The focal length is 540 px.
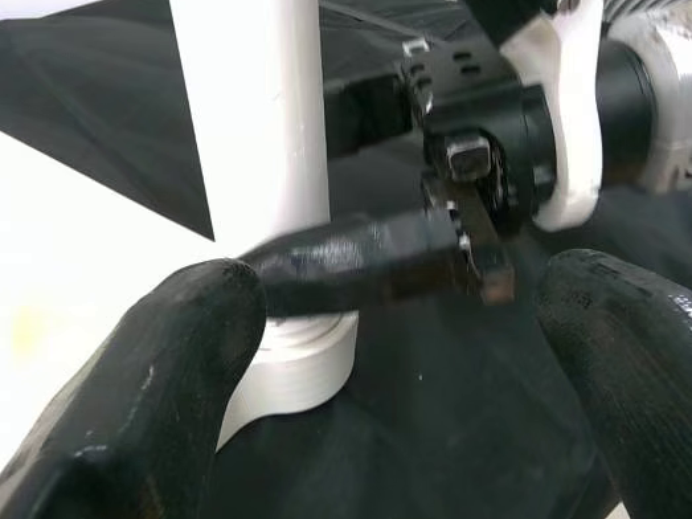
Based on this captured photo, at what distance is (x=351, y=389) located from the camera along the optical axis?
0.696 feet

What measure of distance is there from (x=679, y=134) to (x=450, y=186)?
0.223ft

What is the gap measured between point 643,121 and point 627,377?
0.338 ft

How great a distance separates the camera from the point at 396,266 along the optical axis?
0.413 feet

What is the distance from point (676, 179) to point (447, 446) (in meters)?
0.118

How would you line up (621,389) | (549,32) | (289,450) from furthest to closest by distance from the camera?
1. (289,450)
2. (549,32)
3. (621,389)

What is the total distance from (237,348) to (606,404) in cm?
5.5

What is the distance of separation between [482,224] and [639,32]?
74 mm

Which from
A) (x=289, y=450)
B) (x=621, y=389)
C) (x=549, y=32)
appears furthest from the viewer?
(x=289, y=450)

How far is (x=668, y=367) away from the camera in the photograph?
0.066 m

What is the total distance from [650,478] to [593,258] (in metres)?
0.035

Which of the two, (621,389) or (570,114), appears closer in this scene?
(621,389)

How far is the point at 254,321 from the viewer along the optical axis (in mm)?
93

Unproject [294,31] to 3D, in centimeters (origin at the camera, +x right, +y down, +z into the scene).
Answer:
(-1.2, -5.5, 12.7)

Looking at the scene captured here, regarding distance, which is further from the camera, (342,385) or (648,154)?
(342,385)

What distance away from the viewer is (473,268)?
0.414 ft

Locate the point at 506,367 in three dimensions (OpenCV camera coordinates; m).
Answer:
(0.065, 0.044, 0.220)

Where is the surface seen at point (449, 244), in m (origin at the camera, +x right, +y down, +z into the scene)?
(0.024, -0.004, 0.127)

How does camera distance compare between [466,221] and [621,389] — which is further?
[466,221]

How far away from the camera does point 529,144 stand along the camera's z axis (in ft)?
0.464

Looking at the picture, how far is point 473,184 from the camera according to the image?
14.3 centimetres

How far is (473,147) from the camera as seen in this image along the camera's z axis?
0.452 feet

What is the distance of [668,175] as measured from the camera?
157mm
